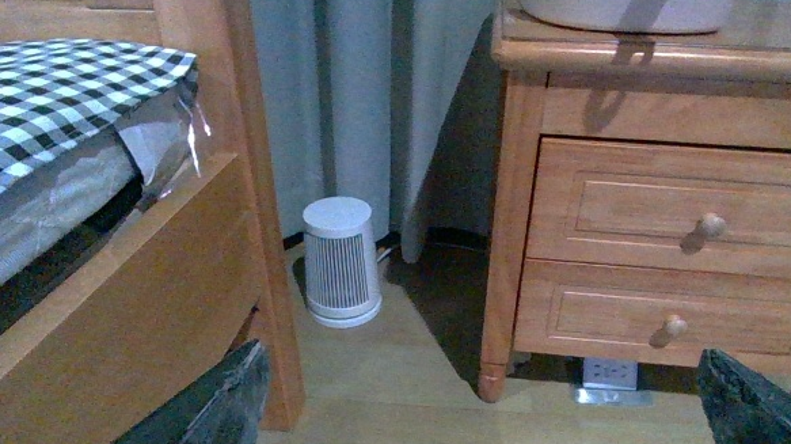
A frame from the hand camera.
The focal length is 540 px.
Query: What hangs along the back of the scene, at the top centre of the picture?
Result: A blue-grey curtain hangs there.
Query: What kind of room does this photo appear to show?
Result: It appears to show a bedroom.
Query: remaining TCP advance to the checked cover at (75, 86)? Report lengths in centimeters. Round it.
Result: 28 centimeters
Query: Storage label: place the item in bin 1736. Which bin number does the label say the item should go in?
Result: The item should go in bin 1736.
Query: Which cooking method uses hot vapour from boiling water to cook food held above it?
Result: Steaming
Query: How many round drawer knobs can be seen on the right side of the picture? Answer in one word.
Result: Two
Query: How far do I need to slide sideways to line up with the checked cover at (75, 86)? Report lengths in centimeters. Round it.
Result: left by 24 centimeters
